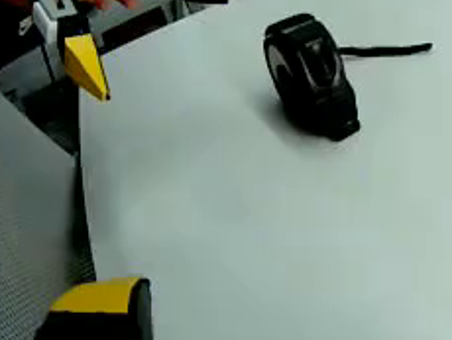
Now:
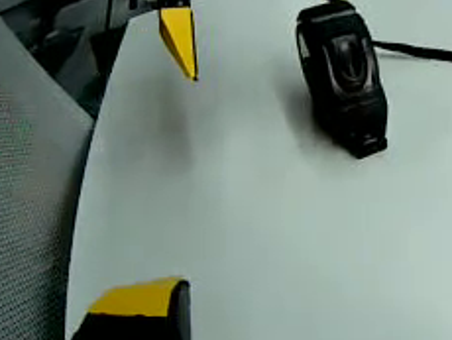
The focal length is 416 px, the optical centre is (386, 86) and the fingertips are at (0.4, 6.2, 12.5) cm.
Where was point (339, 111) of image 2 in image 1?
[314, 104]
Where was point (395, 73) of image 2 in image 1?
[350, 70]
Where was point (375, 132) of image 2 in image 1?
[350, 116]
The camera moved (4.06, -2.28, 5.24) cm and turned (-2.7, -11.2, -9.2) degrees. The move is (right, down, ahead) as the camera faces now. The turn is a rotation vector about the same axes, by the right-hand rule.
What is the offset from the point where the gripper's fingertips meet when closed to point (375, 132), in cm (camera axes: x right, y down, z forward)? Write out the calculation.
In image 1: (350, 116)
Lens distortion: small
Corrected for the turn = (350, 116) rotated by (2.7, 11.2, 9.2) degrees = (428, 97)
Disparity in x = 428 - 375 = 53 px
Pixels from centre = 428 - 386 = 42 px
Depth = (focal length · move right - pixels from centre · move ahead) / disparity = (416 · 4.06 - 42 · 5.24) / 53 = (1688.96 - 220.08) / 53 = 1468.88 / 53 = 27.7 cm
Right of the camera = (x - centre x) · depth / focal length = (375 - 386) · 27.7 / 416 = -0.7 cm
Down from the camera = (y - centre y) · depth / focal length = (132 - 86) · 27.7 / 416 = 3.1 cm
From the fingertips = (right, down, depth) - fingertips = (-0.7, 3.1, 27.7) - (0.4, 6.2, 12.5) = (-1.1, -3.1, 15.2) cm
Would closing now pinch that exact spot? no
